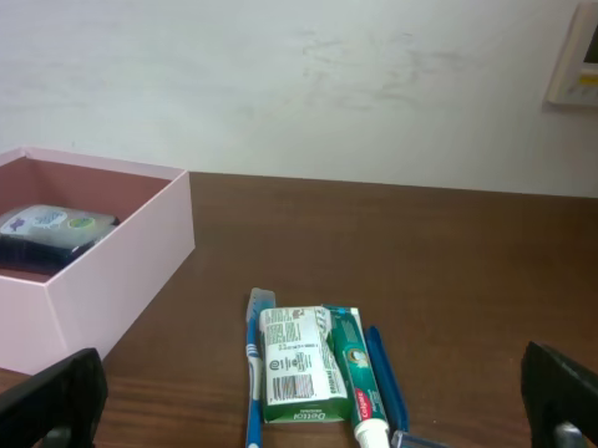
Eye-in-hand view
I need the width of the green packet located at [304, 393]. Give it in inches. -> 1.9 in
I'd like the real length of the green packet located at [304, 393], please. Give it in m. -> 0.083 m
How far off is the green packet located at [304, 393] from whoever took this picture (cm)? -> 25.3 cm
